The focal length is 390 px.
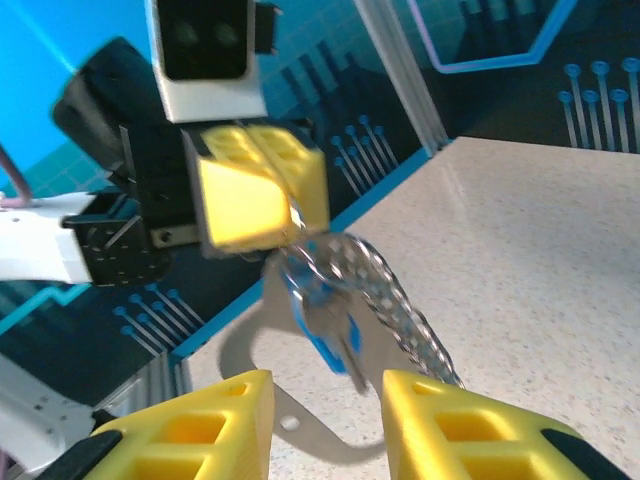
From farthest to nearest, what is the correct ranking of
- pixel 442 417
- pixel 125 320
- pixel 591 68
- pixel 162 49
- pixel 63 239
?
pixel 125 320 → pixel 591 68 → pixel 63 239 → pixel 162 49 → pixel 442 417

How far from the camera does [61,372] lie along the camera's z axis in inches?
28.73

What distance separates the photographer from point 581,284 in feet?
1.381

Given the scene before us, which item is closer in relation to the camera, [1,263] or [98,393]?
[1,263]

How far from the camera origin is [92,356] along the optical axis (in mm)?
741

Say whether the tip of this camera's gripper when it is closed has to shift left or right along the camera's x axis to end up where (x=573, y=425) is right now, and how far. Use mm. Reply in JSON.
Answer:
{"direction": "right", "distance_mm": 213}

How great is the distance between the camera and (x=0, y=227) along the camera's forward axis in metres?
0.284

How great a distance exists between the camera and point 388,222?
71.4 cm

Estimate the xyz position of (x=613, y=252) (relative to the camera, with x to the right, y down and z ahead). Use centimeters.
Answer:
(32.4, 0.9, 42.9)

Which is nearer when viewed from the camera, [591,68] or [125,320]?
[591,68]

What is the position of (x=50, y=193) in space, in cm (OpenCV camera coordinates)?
(-44.5, -8.3, 63.6)

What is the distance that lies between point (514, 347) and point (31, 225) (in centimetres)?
45.1

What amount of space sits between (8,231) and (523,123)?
2.305 ft

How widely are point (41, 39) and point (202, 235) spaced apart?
617mm

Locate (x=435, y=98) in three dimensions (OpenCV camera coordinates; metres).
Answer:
(0.235, -0.300, 0.803)

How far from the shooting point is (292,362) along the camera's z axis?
0.568m

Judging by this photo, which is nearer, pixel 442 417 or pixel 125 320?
pixel 442 417

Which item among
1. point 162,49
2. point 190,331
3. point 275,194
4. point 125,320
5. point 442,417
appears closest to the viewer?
point 442,417

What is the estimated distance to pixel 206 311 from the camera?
2.631 feet

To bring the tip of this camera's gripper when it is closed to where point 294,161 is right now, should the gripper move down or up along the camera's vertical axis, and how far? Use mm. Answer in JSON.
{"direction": "up", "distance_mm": 67}

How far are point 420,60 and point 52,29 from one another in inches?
24.59

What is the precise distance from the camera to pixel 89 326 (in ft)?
2.370

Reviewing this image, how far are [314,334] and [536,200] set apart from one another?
0.522 meters

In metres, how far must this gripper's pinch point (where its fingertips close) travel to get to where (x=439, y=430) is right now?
0.034

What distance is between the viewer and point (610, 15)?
0.444 meters

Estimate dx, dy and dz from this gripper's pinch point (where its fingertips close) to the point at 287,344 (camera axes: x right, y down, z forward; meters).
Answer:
(-0.054, 0.121, 0.513)

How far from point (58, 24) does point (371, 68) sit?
534 mm
